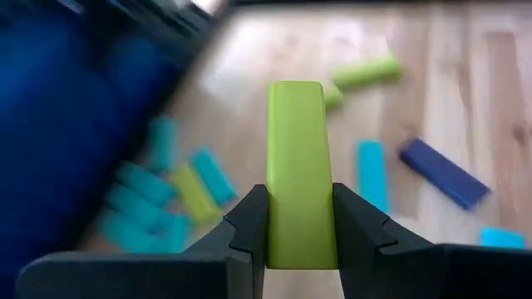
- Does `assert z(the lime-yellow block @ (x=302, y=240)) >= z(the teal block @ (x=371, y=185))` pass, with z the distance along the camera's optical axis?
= no
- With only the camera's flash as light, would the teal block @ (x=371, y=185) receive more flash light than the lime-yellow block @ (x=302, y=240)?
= no
